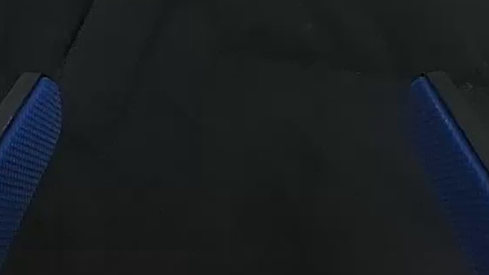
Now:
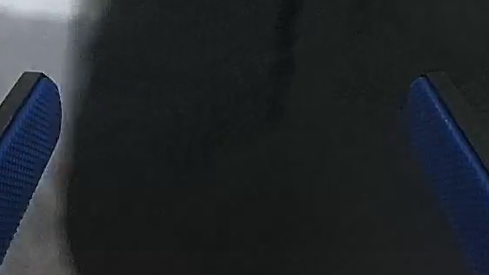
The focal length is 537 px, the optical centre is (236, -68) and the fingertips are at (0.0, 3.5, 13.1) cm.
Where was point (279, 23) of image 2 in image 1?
[85, 7]
